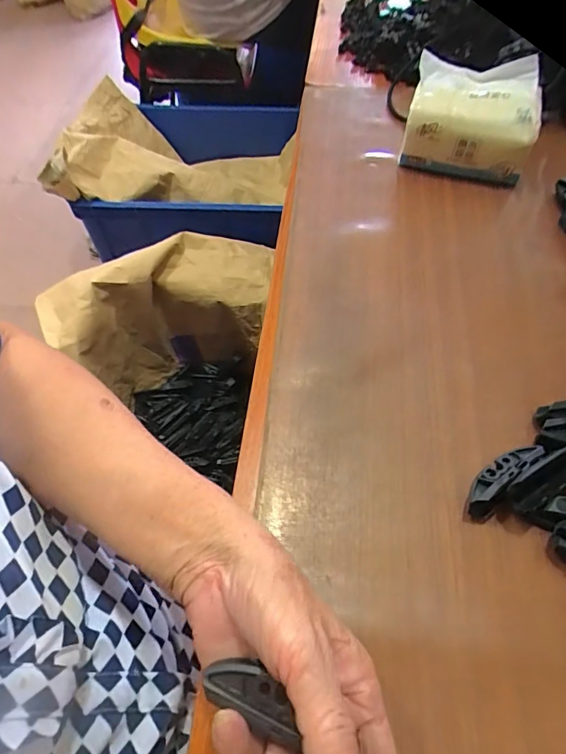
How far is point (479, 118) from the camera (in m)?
0.50
